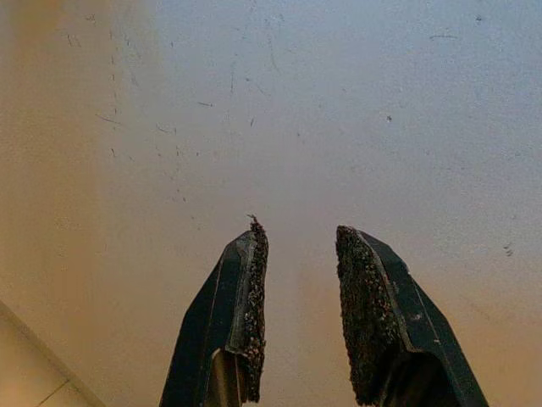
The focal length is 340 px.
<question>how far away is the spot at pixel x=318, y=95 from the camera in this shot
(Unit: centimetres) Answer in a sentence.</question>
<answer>The distance between the lens and the spot at pixel x=318, y=95 is 16.2 centimetres.</answer>
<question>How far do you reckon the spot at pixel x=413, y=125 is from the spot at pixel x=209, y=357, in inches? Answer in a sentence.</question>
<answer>The distance separating the spot at pixel x=413, y=125 and the spot at pixel x=209, y=357 is roughly 4.7 inches.</answer>
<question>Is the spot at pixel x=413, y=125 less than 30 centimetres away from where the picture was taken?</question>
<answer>yes</answer>
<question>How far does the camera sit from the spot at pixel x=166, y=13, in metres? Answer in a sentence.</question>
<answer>The spot at pixel x=166, y=13 appears at a camera distance of 0.193 metres.</answer>
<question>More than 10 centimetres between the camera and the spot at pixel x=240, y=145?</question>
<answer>yes</answer>
